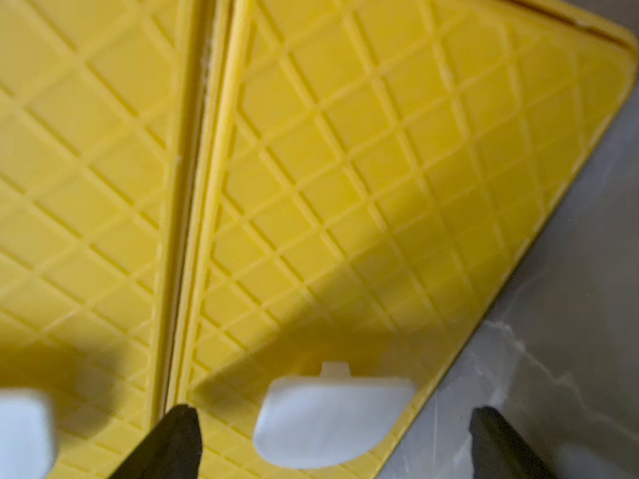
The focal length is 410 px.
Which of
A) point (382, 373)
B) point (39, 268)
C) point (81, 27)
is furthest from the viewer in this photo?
point (382, 373)

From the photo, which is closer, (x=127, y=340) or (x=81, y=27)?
(x=81, y=27)

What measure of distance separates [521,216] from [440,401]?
0.061 m

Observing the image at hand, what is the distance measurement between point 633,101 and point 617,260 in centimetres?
2.9

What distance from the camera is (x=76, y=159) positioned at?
2.58 inches

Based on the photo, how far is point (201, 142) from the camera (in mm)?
67

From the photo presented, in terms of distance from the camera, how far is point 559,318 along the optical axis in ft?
0.295

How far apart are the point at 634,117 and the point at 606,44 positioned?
0.018 meters

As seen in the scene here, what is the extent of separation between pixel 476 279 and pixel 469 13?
5.5cm

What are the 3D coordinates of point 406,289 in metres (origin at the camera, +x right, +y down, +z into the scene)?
(0.019, 0.010, 0.093)

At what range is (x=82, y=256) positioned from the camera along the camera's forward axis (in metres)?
0.076

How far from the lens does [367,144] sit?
7.0 cm

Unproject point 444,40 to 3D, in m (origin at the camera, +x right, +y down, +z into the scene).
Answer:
(0.020, -0.029, 0.061)

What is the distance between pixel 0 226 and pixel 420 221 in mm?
75

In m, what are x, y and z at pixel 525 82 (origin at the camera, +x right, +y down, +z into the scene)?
(0.035, -0.025, 0.068)

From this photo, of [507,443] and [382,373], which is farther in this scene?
[382,373]

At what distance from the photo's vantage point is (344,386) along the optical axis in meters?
0.094

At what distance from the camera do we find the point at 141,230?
0.075 m

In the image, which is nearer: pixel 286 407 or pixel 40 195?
pixel 40 195

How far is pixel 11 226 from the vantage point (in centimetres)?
7.1

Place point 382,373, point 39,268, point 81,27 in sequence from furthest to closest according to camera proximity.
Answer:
point 382,373, point 39,268, point 81,27

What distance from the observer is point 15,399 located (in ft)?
0.265
